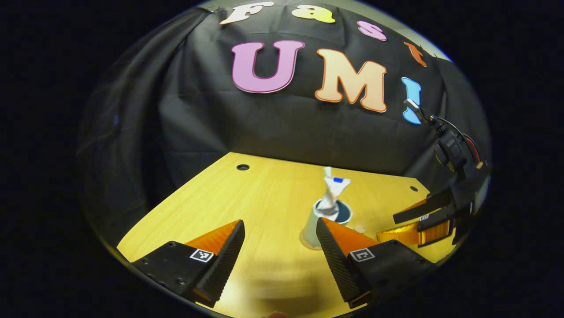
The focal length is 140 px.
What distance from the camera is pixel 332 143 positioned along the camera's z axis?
23.42 inches

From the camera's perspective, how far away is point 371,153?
0.59 metres

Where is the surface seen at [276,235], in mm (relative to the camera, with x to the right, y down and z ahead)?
(-13, 185, 272)

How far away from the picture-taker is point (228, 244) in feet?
0.28

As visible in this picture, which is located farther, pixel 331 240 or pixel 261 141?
pixel 261 141

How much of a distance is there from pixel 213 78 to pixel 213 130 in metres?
0.28

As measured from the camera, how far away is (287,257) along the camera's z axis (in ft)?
0.71

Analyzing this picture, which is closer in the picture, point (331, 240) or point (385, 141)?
point (331, 240)

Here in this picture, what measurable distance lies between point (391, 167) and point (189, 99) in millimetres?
1088

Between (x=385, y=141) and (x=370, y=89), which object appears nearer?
(x=370, y=89)

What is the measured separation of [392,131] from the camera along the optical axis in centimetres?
51.3

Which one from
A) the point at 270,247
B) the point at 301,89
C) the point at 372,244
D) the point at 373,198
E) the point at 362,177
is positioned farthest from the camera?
the point at 362,177

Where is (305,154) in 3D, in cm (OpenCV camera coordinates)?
(10.5, -3.6, 64.0)

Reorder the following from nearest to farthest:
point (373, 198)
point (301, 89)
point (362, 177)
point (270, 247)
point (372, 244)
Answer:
point (372, 244)
point (270, 247)
point (373, 198)
point (301, 89)
point (362, 177)

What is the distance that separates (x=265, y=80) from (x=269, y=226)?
569 mm

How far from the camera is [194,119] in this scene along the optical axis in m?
0.54

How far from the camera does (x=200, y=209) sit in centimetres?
30.4

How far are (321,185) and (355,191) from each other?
0.14 m

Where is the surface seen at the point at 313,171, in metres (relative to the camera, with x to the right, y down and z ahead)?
(0.129, 0.050, 0.586)

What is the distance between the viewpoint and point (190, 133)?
0.56 meters

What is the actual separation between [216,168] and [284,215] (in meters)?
0.35

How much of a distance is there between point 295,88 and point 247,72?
0.22 meters

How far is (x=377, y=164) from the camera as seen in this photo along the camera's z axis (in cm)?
60.6
